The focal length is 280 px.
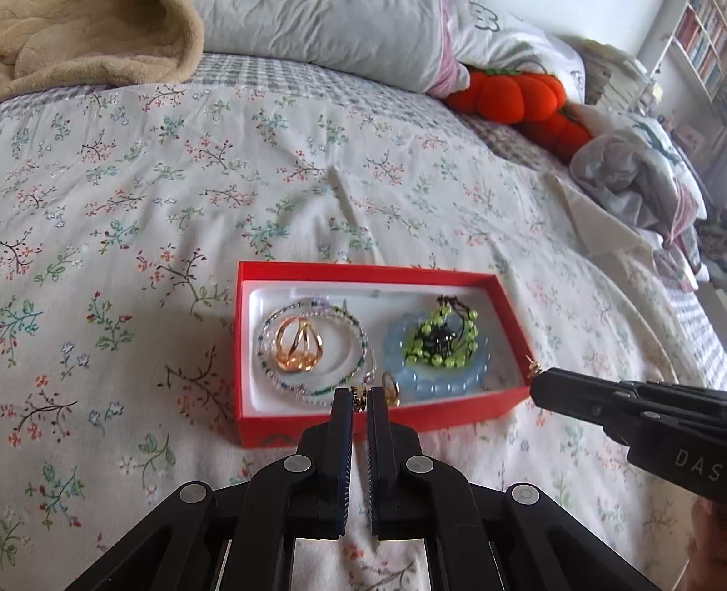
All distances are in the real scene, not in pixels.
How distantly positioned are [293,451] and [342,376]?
0.055 m

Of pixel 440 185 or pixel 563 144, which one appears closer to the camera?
pixel 440 185

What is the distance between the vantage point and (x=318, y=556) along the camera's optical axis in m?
0.143

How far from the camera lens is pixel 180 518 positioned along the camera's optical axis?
0.055 metres

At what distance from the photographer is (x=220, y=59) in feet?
1.550

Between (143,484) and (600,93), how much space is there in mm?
1475

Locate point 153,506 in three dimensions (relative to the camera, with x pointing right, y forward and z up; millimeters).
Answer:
(-113, 127, -107)

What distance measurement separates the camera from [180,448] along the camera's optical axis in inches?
6.06

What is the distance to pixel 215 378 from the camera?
0.189 meters

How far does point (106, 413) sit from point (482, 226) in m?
0.437

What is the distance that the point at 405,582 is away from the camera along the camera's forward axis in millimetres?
143

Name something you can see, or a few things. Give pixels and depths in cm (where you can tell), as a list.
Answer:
- blue bead bracelet (435,388)
- green bead bracelet (448,334)
- small gold earring (359,397)
- clear beaded bracelet (363,339)
- floral bedspread (226,181): 31.9 cm
- red jewelry box (317,268): 19.7 cm

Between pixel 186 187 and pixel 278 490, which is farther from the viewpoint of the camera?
pixel 186 187

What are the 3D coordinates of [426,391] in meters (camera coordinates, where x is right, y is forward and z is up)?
(0.035, 0.180, -0.048)

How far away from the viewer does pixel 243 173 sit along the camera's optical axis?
34.0 centimetres

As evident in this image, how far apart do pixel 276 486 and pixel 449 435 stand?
16.8 cm

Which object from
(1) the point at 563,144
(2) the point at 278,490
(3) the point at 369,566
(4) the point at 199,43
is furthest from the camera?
(1) the point at 563,144

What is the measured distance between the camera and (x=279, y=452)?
176 mm
